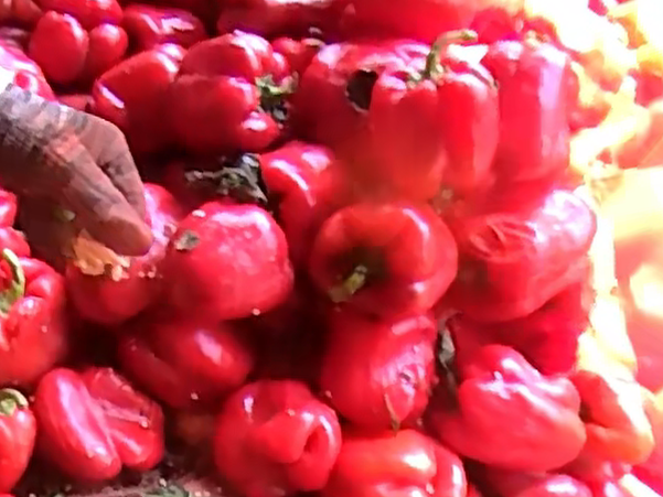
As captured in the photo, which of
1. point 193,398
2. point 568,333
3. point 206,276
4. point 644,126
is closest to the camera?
point 206,276

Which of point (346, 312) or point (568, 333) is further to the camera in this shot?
point (568, 333)

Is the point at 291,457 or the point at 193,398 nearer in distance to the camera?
the point at 291,457

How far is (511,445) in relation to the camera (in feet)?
1.987

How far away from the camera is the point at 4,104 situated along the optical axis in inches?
14.51

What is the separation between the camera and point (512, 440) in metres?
0.604

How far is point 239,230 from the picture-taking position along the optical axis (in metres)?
0.556

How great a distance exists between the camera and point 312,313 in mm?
655

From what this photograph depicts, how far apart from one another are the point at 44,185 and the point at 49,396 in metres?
0.248

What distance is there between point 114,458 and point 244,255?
187 millimetres

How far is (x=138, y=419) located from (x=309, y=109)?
0.278 metres

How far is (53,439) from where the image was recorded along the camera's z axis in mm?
564

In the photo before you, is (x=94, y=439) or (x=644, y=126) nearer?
(x=94, y=439)

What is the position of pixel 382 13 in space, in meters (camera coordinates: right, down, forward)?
(0.036, -0.183, 0.640)

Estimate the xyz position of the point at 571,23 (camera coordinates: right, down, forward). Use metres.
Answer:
(0.222, -0.214, 0.821)

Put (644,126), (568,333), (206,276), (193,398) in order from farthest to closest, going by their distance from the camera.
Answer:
(644,126) > (568,333) > (193,398) > (206,276)

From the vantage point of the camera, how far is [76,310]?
0.600m

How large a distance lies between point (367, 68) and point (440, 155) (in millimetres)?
89

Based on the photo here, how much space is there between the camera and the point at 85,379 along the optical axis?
592 millimetres

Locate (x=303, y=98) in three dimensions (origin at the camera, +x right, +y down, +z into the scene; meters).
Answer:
(-0.024, -0.116, 0.622)

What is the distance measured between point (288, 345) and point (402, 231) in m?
0.187

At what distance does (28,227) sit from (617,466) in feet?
1.693

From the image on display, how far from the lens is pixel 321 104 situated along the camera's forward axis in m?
0.615
